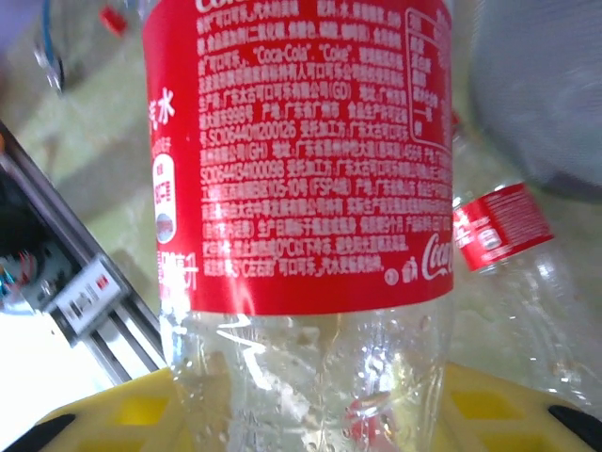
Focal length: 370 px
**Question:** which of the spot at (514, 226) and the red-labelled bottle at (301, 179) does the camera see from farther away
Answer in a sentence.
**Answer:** It's the spot at (514, 226).

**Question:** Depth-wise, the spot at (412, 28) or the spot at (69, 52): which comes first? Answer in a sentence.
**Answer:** It looks like the spot at (412, 28) is nearer.

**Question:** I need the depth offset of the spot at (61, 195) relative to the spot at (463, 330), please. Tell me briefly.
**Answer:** Something like 0.14 m.

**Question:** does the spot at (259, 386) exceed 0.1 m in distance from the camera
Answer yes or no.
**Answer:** No.

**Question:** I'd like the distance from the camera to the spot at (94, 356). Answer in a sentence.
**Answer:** It's about 0.39 m away.

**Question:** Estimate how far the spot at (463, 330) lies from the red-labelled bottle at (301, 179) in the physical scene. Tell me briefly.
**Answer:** Approximately 0.30 m.

